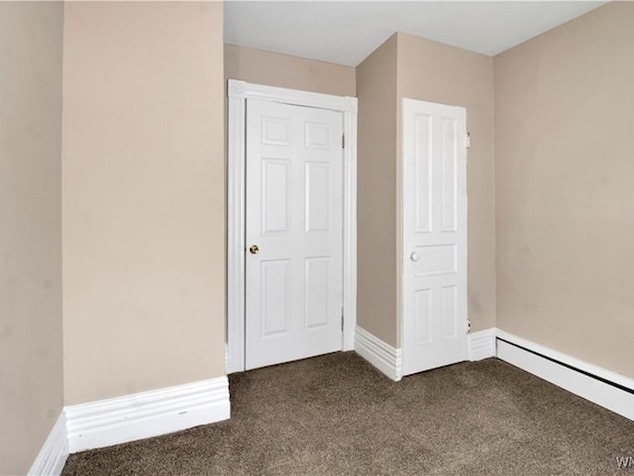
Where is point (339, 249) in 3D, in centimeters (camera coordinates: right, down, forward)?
(19, 10, 287)

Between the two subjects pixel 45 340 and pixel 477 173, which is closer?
pixel 45 340

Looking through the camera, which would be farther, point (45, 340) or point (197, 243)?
point (197, 243)

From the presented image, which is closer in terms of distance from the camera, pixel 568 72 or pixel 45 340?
pixel 45 340

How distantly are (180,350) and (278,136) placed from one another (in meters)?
1.61

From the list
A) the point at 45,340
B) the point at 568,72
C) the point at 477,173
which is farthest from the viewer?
the point at 477,173

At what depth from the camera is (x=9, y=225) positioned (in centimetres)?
121

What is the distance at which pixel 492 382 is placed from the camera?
2.30 metres

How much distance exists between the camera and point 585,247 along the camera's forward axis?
211cm

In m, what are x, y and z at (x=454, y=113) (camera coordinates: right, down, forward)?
(1.01, -0.91, 2.55)

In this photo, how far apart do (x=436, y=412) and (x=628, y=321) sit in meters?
1.19

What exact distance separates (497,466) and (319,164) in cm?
215

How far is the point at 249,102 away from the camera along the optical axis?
254 cm

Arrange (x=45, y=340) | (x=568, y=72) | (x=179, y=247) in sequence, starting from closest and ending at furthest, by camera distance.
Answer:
(x=45, y=340)
(x=179, y=247)
(x=568, y=72)

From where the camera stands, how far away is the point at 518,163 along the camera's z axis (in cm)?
253

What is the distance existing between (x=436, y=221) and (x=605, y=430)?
1476mm

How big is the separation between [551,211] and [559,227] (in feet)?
0.38

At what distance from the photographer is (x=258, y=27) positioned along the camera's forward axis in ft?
7.51

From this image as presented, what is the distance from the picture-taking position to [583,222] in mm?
2118

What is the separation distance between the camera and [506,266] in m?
2.65

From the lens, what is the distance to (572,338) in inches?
87.1

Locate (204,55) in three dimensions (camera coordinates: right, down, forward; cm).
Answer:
(-58, -95, 184)

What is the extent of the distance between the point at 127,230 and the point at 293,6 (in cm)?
158
